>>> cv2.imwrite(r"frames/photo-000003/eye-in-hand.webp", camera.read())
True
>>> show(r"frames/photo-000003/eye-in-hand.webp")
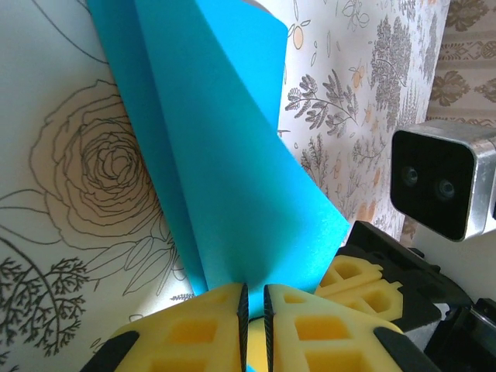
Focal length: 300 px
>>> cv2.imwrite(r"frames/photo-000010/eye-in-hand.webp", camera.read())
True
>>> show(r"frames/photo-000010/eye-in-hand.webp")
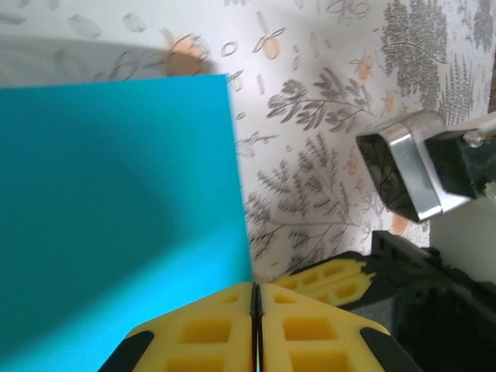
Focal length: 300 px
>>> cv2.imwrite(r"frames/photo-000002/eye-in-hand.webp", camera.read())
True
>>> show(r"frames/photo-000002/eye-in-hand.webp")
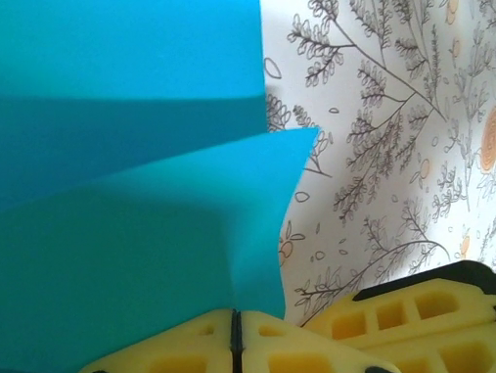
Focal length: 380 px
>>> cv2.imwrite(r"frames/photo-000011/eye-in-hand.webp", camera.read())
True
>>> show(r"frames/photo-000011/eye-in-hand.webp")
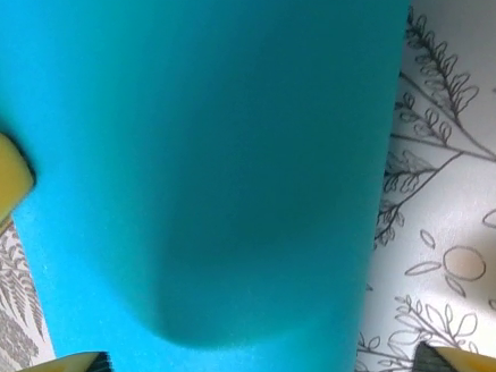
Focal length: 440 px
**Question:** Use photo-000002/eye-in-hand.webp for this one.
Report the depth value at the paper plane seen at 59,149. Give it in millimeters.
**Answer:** 57

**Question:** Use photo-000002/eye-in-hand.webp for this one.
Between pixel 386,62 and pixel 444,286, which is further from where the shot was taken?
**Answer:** pixel 386,62

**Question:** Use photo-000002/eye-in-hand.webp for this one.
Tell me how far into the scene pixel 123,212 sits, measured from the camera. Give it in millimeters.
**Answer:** 66

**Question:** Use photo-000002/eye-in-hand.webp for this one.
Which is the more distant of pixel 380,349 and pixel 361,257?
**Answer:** pixel 361,257

